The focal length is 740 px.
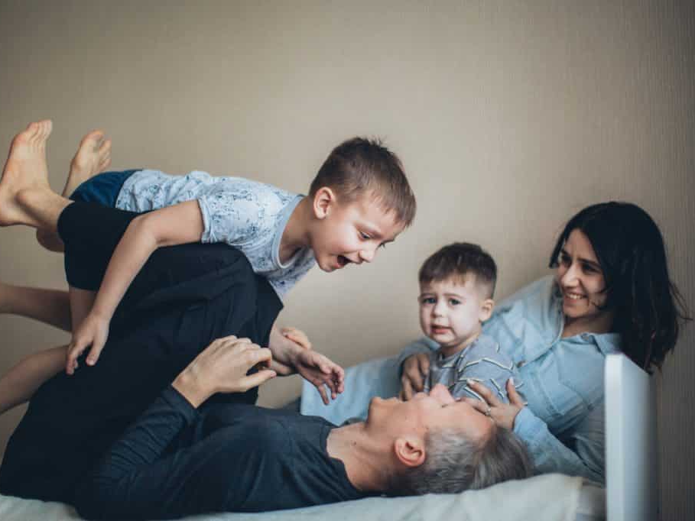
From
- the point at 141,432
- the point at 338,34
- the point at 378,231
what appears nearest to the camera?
the point at 141,432

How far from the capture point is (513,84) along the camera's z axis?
6.72 feet

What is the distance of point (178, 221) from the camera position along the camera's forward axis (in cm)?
138

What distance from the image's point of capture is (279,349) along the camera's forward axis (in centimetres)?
156

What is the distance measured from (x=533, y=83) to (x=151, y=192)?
3.53ft

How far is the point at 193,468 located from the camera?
103 centimetres

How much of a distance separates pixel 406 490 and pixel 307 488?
0.15m

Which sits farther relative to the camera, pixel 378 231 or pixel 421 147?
pixel 421 147

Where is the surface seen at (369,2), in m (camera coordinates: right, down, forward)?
(0.07, -0.79, 2.26)

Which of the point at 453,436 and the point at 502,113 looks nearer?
the point at 453,436

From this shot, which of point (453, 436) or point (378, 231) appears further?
point (378, 231)

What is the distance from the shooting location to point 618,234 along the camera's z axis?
5.13 feet

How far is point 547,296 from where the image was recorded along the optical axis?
1.70 metres

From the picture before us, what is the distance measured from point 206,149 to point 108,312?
1204mm

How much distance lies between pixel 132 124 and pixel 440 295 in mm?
1337

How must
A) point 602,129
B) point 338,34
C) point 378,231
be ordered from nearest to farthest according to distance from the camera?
point 378,231
point 602,129
point 338,34

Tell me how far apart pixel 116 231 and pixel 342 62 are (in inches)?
45.1

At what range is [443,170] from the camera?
7.04ft

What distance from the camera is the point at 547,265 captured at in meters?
2.00

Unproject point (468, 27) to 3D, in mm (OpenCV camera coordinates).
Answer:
(349, -673, 2127)

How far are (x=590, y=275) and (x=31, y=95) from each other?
1.97 meters

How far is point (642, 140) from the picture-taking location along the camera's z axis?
1.88 meters

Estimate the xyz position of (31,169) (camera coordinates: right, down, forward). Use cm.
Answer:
(-68, -20, 160)
